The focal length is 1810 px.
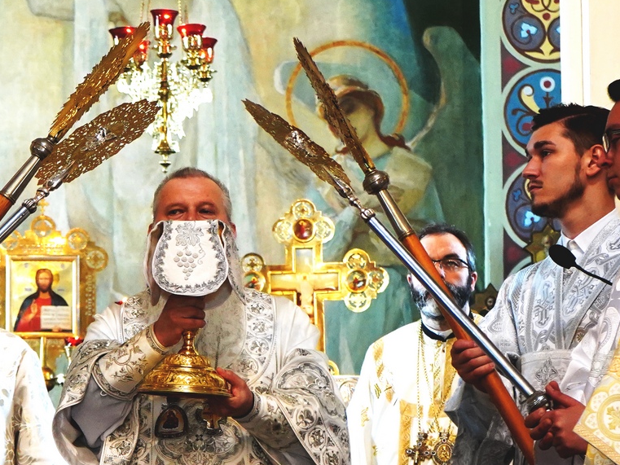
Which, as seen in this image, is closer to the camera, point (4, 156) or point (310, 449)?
point (310, 449)

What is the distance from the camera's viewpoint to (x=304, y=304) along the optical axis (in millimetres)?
9161

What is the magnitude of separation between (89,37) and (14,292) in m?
1.62

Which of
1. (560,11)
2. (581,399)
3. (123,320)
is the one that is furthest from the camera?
(560,11)

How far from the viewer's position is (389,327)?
968 centimetres

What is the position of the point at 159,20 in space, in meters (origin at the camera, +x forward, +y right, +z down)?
(8.94, -0.75, -1.05)

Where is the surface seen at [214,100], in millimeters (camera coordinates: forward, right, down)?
(9986, -527, -729)

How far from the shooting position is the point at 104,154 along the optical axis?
5.19m

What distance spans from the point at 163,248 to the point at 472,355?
1.07m

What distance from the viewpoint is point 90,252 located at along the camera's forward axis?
379 inches

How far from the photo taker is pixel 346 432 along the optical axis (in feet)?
18.7

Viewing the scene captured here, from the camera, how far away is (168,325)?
5.45 metres

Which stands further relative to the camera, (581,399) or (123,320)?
(123,320)

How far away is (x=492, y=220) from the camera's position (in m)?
9.64

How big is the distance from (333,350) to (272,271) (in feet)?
2.27

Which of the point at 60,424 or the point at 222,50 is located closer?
the point at 60,424

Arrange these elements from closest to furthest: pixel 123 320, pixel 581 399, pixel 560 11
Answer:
pixel 581 399 → pixel 123 320 → pixel 560 11

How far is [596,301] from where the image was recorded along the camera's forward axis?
549 cm

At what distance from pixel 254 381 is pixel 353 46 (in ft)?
14.9

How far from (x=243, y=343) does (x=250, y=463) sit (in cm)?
40

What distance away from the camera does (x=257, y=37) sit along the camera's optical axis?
10.1 metres

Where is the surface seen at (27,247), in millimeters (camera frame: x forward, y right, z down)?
(9219, -1451, 75)

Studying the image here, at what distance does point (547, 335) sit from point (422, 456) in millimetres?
1398
